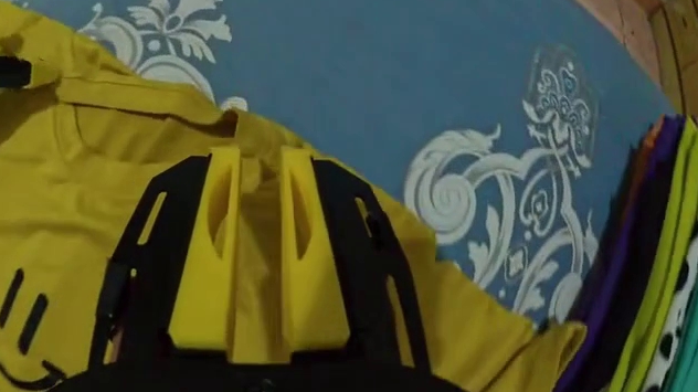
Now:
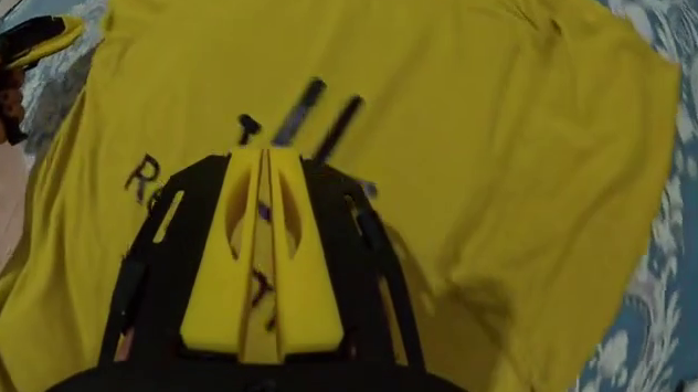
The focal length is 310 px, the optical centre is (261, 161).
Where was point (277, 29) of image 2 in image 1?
[10, 197]
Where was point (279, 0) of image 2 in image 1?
[16, 159]
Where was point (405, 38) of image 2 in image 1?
[99, 239]
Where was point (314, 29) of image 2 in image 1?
[33, 207]
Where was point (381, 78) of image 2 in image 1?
[74, 282]
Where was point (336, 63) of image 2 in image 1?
[43, 254]
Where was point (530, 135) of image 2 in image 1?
hidden
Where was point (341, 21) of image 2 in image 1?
[53, 203]
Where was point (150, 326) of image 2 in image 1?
on the gripper
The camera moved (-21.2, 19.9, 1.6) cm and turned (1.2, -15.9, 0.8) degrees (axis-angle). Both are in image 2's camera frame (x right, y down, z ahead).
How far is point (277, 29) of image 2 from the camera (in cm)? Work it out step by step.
In image 1: (10, 197)
Lens distortion: too large to triangulate
Estimated depth ≈ 33.1 cm
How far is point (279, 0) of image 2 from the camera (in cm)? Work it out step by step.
In image 1: (16, 159)
Lens distortion: too large to triangulate
Estimated depth ≈ 34.1 cm
